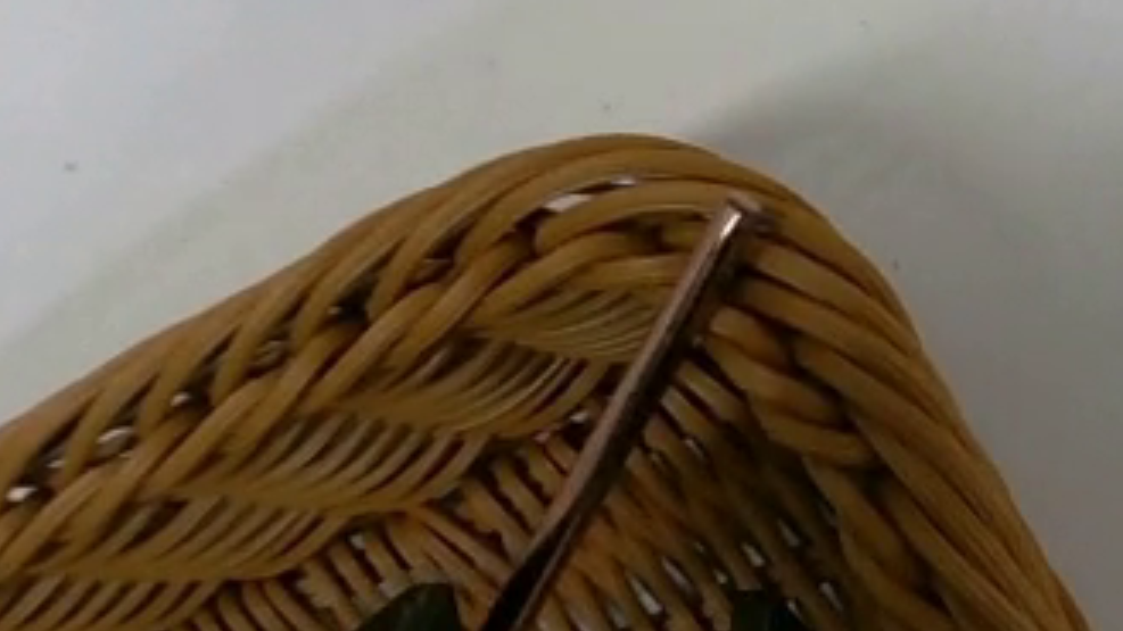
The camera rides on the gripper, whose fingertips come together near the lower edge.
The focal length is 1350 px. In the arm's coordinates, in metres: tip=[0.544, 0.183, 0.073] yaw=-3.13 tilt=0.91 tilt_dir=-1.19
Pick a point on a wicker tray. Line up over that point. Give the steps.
Wicker tray: at (90, 588)
Where the gripper would land: (719, 578)
Gap right in the picture ≈ -0.088 m
Gap up in the picture ≈ -0.004 m
Picture right, in the arm's axes = (cos(yaw), sin(yaw)) = (cos(-3.13), sin(-3.13)) = (-1.000, -0.012)
Picture up, in the arm's axes = (-sin(yaw), cos(yaw)) = (0.012, -1.000)
Move = gap right × picture right + gap up × picture up = -0.088 × (-1.000, -0.012) + (-0.004) × (0.012, -1.000) = (0.088, 0.005) m
Goal = tip + move = (0.544, 0.183) + (0.088, 0.005) = (0.632, 0.188) m
Distance to move = √(0.088² + 0.005²) = 0.088 m
Already lined up (within 0.02 m)? 0.088 ≥ 0.02, so no
